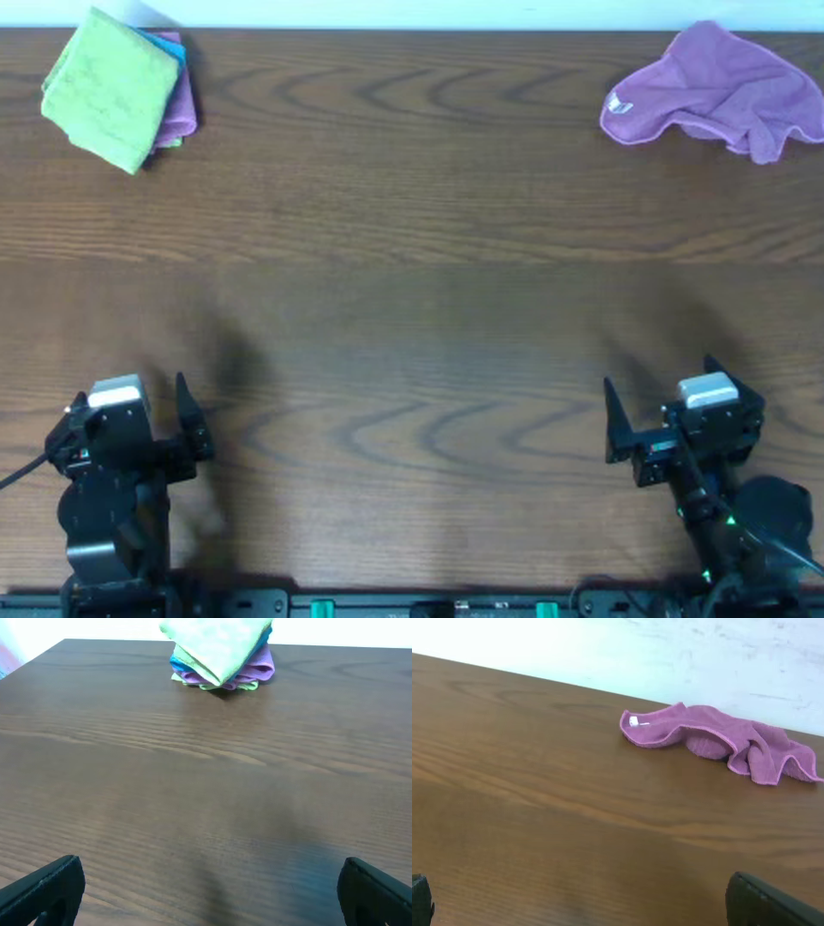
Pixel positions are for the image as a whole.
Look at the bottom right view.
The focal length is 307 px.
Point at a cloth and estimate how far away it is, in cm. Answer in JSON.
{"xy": [727, 737], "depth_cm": 42.7}
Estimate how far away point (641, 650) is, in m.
0.562
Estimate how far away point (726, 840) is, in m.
0.333
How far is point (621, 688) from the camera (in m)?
0.606
